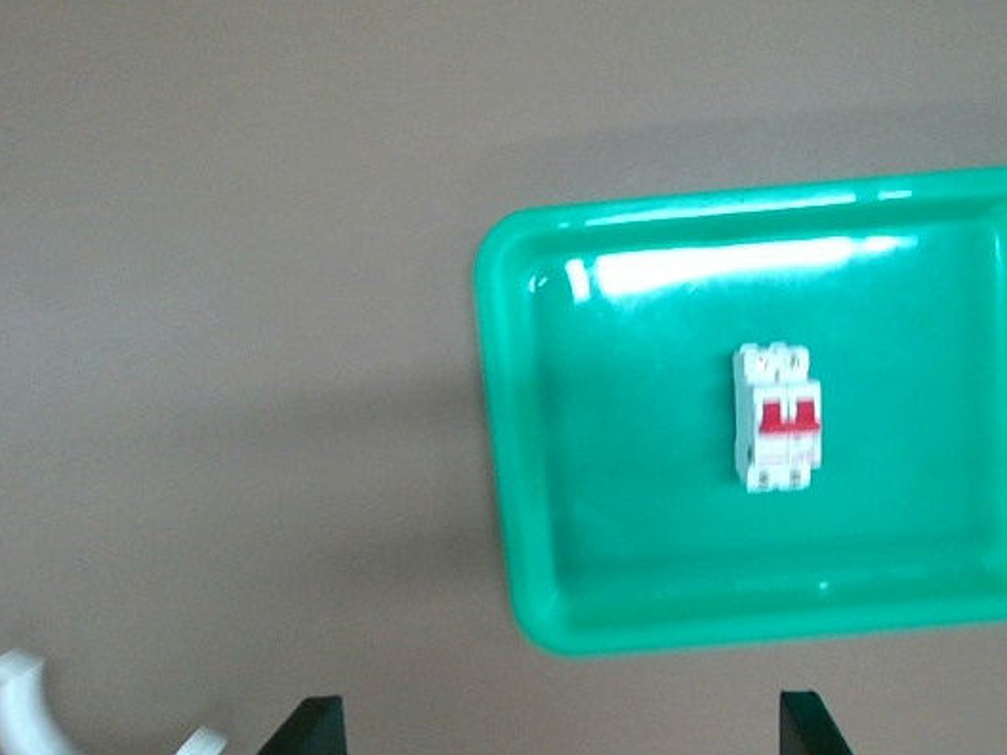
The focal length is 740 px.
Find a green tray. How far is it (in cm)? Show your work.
Position in the image: (922, 286)
Edge pixels: (766, 189), (805, 636)
Apparent size = sqrt((805 - 766)^2 + (636 - 189)^2) = 449 px
Real size: about 26.2 cm
Distance from the camera = focal length * real size / apparent size = 740 * 26.2 / 449 = 43.2 cm
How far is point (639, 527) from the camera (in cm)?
46.2
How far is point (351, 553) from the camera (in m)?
0.466
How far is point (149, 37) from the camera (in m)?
0.415
